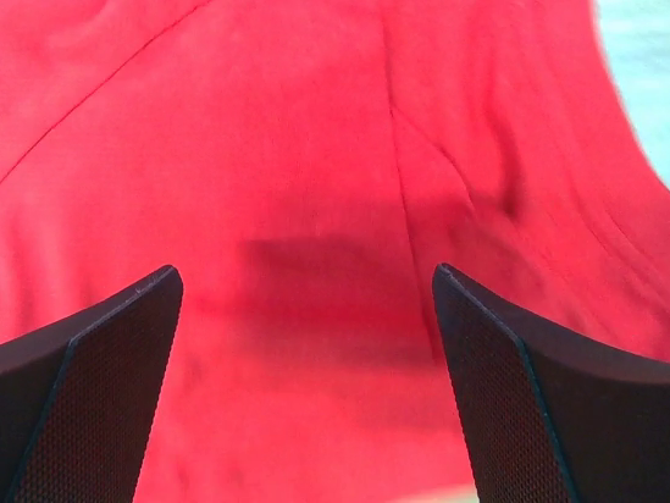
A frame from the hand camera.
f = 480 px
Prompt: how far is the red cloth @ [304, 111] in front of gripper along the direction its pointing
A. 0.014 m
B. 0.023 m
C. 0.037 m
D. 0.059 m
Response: D

